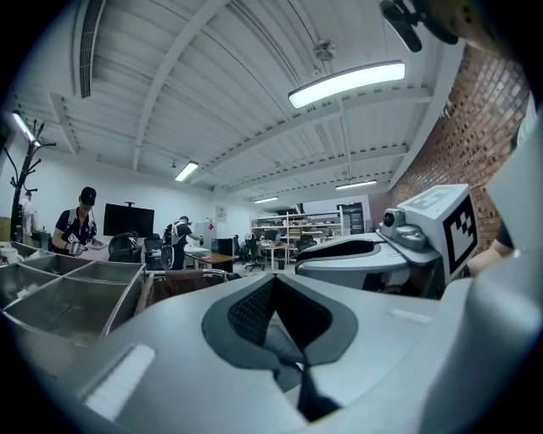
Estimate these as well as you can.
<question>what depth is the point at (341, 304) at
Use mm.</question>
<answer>55</answer>
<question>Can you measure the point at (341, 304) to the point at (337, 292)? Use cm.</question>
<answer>1.2</answer>
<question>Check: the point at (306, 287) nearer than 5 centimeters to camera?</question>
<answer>No.</answer>
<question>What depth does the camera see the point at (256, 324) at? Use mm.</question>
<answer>77</answer>
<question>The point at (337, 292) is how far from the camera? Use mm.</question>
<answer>67</answer>
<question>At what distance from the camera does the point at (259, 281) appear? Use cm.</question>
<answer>8.9</answer>
